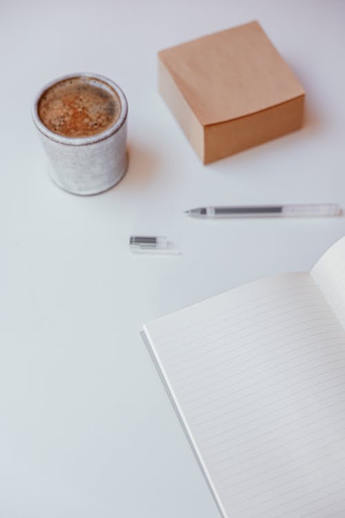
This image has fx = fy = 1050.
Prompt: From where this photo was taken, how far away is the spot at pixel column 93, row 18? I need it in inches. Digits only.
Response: 41.4

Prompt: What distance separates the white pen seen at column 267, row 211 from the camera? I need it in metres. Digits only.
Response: 0.928

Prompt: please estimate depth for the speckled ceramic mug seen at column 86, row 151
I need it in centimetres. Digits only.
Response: 87.6

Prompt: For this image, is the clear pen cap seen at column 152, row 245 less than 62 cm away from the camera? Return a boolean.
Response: False

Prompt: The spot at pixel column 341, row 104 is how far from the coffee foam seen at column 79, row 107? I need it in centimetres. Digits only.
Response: 25.7

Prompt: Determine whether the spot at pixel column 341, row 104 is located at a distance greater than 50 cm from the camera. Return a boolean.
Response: True

